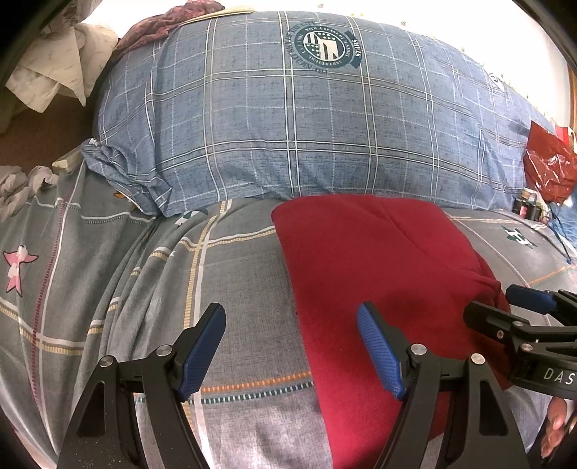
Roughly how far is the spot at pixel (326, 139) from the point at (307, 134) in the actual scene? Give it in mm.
Approximately 35 mm.

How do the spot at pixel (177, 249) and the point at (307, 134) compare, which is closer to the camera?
The spot at pixel (177, 249).

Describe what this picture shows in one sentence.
Black and blue gripper fingers reach toward a dark red cushion-like object on grey fabric with stitched stripes, with a blue denim-like backing behind it and other cloths around the edges.

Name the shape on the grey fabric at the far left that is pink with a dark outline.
A star

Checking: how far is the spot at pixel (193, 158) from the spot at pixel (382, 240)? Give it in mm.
Approximately 343 mm.

